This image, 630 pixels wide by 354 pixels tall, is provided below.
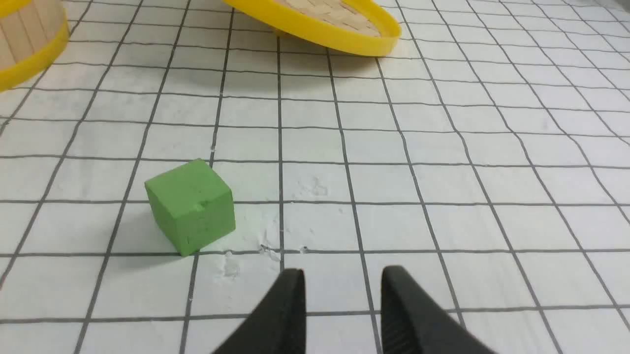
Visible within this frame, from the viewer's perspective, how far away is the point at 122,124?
33.1 cm

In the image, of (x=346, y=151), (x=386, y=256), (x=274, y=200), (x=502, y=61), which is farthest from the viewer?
(x=502, y=61)

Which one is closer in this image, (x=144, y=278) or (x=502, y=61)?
(x=144, y=278)

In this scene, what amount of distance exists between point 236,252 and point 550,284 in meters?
0.18

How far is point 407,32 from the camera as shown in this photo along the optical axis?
488 millimetres

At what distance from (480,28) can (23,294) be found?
49.4 centimetres

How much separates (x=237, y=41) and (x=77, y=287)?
285 mm

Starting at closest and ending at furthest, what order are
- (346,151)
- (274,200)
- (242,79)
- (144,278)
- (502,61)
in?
(144,278) → (274,200) → (346,151) → (242,79) → (502,61)

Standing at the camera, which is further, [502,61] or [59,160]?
[502,61]

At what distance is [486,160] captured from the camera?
340mm

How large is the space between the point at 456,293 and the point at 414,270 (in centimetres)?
2.6

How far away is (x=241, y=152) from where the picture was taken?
1.054 feet

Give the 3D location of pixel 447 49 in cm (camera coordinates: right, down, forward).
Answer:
(12.7, -14.1, 46.5)

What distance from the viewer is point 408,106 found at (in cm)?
38.4

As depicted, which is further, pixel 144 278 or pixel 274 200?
pixel 274 200

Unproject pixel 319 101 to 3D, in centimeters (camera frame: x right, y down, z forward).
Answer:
(-0.4, -7.1, 37.6)

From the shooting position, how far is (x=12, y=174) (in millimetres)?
285

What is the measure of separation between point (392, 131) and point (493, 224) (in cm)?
10.9

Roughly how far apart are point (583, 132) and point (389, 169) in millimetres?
185

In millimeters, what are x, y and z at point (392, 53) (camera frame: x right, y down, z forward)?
(68, -132, 449)

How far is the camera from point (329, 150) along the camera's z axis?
33.1cm

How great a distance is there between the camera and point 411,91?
402mm

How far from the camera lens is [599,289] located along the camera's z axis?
26.4cm
